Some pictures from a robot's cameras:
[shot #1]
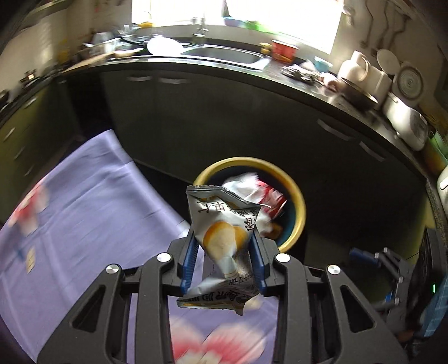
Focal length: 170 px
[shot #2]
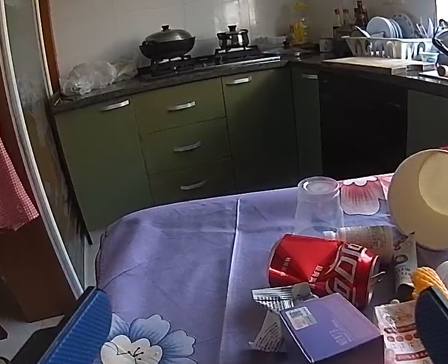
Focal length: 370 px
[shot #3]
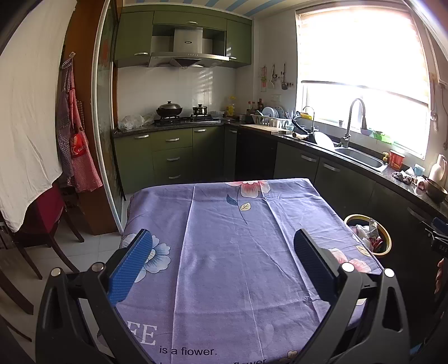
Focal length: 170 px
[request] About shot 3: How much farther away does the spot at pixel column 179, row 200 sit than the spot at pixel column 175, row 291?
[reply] 10.3 in
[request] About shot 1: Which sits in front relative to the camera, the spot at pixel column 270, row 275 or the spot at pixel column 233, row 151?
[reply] the spot at pixel column 270, row 275
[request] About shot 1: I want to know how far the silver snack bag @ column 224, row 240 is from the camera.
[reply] 3.4 in
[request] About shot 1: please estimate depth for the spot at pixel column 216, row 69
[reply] 18.5 in
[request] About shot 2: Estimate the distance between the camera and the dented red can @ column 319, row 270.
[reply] 13.9 in
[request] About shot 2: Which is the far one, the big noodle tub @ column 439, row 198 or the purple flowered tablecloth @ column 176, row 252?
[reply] the purple flowered tablecloth
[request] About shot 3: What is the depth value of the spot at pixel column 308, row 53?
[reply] 50.4 in
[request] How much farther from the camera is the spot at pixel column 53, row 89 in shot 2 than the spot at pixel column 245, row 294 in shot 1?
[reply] 68.6 in
